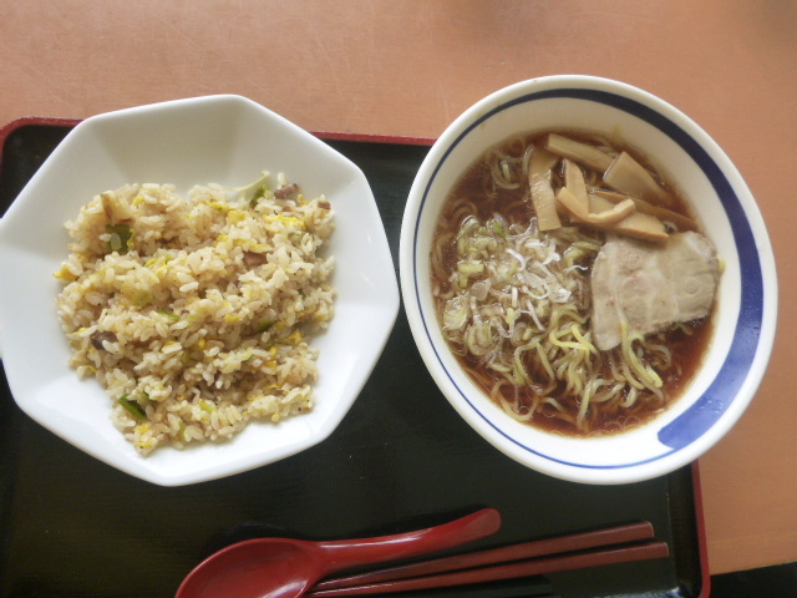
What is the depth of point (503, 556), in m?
0.325
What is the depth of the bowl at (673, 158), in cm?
32.5
